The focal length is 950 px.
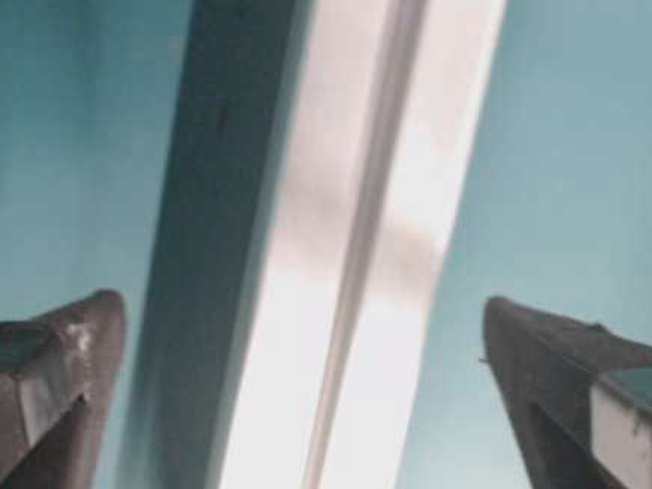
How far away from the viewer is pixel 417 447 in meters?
0.235

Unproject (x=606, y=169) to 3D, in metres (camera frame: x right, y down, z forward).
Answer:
(0.065, -0.017, 0.222)

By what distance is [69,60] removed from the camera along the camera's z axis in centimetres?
20.2

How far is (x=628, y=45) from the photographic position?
0.215 m

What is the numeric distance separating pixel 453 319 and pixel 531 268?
22 millimetres

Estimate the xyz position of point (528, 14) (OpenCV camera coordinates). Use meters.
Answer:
(0.045, -0.051, 0.211)

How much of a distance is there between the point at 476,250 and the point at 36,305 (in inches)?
4.00

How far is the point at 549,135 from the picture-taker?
0.219 metres

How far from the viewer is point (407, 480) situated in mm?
236

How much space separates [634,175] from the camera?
0.731 feet

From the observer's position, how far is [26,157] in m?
0.206

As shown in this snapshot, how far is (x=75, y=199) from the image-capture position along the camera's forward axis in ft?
0.687

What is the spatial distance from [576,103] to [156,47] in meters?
0.095

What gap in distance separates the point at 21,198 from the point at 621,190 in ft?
0.448

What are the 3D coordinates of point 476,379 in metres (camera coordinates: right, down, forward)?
(0.037, 0.033, 0.232)

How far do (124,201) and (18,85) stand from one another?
33 mm

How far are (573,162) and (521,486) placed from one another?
8.3 cm

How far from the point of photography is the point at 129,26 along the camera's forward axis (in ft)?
0.661
